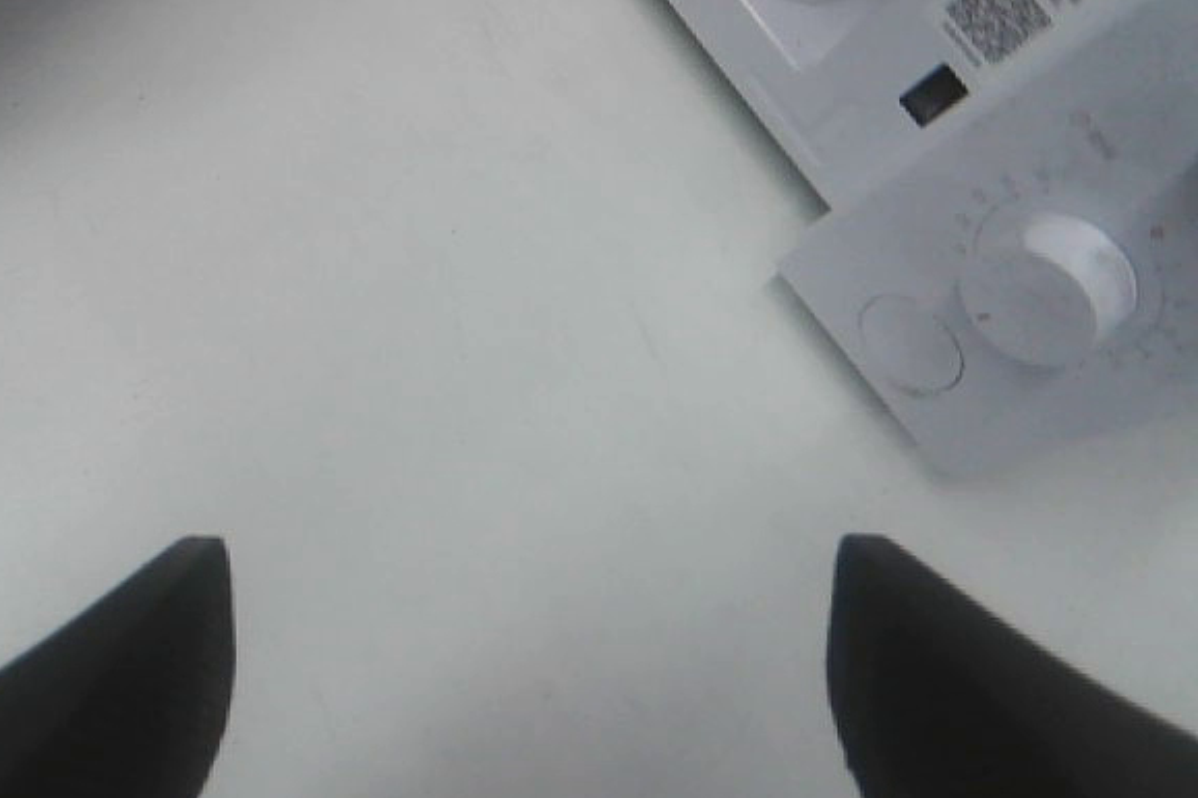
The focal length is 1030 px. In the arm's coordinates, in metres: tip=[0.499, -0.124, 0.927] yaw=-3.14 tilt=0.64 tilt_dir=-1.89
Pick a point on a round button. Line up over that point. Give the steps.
Round button: pixel (915, 349)
Where the gripper would land: (368, 598)
Offset right in the picture: about 0.161 m
Offset up in the picture: about 0.076 m
Picture right, in the arm's axes = (cos(yaw), sin(yaw)) = (cos(-3.14), sin(-3.14)) = (-1.000, -0.002)
Picture up, in the arm's axes = (-sin(yaw), cos(yaw)) = (0.002, -1.000)
Move = offset right * picture right + offset up * picture up = 0.161 * (-1.000, -0.002) + 0.076 * (0.002, -1.000) = (-0.161, -0.076) m
Goal = tip + move = (0.499, -0.124) + (-0.161, -0.076) = (0.338, -0.200) m
Length of the move = sqrt((-0.161)^2 + (-0.076)^2) = 0.178 m
Lined up before the move (within 0.02 m)? 0.178 >= 0.02, so no
